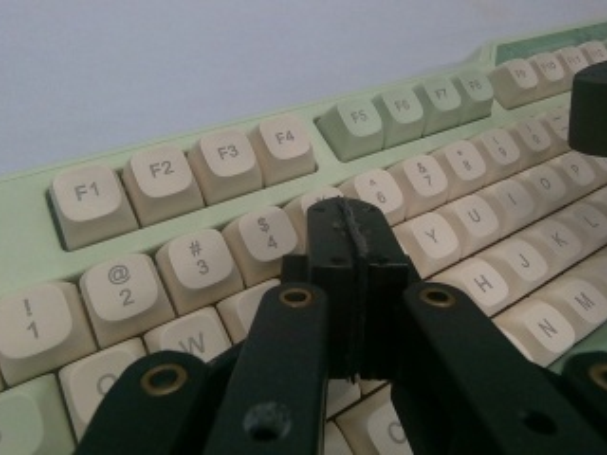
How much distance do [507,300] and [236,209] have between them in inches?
3.26

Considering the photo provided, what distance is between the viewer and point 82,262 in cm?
10.0

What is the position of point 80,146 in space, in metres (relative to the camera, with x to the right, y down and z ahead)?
(-0.085, -0.031, 0.154)

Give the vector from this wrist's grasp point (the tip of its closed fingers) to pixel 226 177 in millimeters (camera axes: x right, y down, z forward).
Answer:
(-30, -20, 0)

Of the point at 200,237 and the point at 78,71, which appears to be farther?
the point at 78,71

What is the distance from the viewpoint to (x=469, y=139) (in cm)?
14.6

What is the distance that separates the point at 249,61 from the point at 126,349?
0.515 feet

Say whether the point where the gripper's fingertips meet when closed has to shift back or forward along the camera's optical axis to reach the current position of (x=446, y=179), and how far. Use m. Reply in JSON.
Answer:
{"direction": "forward", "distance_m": 0.021}

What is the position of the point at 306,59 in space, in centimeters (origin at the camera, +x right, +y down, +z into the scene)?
(0.1, -8.7, 21.1)

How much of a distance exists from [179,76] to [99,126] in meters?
0.045

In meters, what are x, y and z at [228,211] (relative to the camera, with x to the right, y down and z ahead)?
(-0.021, -0.005, 0.115)

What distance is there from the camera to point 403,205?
12.4cm

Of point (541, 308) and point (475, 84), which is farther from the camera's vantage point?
point (475, 84)

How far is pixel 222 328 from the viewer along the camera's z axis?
0.096 metres

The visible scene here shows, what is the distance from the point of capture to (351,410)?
0.313 feet

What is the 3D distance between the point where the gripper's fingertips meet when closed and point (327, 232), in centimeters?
2.6

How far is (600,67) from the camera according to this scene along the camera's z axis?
0.385ft

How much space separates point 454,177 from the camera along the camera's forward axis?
13.6 cm

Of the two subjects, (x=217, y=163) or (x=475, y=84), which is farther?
(x=475, y=84)

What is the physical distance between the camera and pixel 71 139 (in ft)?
0.508

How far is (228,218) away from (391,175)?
0.173 feet

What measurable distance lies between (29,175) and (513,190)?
148 millimetres

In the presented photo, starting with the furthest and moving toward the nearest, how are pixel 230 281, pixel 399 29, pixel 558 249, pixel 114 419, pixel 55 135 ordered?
1. pixel 399 29
2. pixel 55 135
3. pixel 558 249
4. pixel 230 281
5. pixel 114 419

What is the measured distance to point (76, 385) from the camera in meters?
0.082

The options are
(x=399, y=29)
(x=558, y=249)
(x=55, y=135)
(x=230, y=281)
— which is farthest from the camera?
(x=399, y=29)

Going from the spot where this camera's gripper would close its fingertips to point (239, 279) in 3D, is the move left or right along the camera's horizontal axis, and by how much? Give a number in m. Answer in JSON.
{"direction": "left", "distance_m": 0.025}

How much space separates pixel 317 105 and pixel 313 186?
0.034 m
